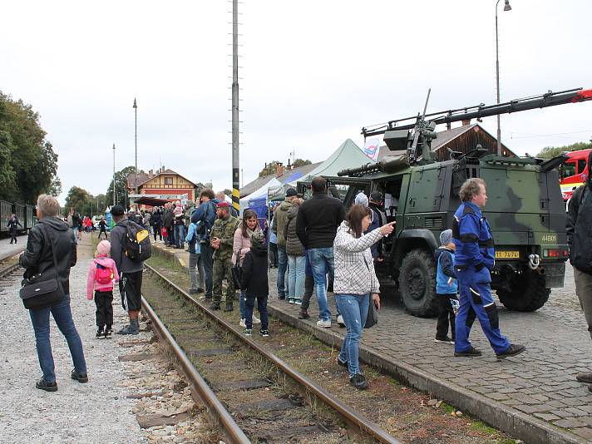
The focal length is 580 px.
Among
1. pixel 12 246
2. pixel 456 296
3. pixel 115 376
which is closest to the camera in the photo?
pixel 115 376

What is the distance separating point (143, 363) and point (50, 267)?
185 cm

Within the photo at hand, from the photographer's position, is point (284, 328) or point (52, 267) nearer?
point (52, 267)

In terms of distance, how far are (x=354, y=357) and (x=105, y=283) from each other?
4.10m

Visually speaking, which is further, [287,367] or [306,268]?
[306,268]

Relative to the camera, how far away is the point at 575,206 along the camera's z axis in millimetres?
5049

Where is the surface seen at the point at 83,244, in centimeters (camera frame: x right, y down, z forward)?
(-1228, 127, 3321)

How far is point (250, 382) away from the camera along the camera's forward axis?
5779 mm

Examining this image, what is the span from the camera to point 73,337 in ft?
19.1

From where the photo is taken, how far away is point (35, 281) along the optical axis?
212 inches

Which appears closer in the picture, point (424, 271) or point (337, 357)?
point (337, 357)

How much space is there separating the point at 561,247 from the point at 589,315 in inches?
150

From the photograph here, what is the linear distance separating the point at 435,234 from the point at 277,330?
8.69ft

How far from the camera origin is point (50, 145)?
68.0 meters

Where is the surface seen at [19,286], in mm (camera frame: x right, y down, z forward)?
(-6844, 1595, 14219)

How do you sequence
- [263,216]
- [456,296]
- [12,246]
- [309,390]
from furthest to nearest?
1. [12,246]
2. [263,216]
3. [456,296]
4. [309,390]

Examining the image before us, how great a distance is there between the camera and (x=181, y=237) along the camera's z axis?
73.0 feet

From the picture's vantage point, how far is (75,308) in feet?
35.1

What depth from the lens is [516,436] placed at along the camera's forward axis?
13.6 ft

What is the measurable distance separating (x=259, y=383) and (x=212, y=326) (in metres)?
3.04

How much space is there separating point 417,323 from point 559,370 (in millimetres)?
2594

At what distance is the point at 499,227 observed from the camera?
26.7 feet

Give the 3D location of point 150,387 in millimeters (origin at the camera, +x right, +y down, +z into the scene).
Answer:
(-1467, 1659, 5781)
